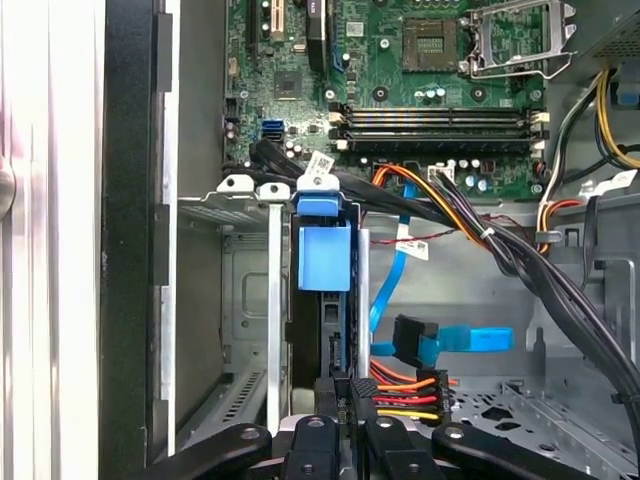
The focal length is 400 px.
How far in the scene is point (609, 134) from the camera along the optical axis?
27.2 cm

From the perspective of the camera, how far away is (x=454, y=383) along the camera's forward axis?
315 mm

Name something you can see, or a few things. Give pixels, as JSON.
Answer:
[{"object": "orange-red-yellow wires", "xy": [405, 394]}]

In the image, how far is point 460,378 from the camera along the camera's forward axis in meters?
0.32

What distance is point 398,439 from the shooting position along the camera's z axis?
0.346ft

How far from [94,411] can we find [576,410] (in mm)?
369

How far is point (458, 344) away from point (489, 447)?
3.82 inches

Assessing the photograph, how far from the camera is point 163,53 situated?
0.509ft

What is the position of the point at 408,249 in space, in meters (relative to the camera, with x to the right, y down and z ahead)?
(0.059, 0.003, 0.258)

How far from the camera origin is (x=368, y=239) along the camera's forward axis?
17.6 cm

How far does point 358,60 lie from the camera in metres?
0.31

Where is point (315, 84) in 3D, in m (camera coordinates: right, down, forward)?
(-0.002, -0.124, 0.308)

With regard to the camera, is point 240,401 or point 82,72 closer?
point 240,401

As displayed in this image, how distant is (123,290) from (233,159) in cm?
17.2

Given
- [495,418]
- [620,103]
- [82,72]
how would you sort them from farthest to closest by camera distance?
[82,72] → [620,103] → [495,418]

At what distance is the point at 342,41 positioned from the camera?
30.8cm

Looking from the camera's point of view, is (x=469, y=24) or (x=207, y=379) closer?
(x=207, y=379)

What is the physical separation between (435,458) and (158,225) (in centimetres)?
12.4
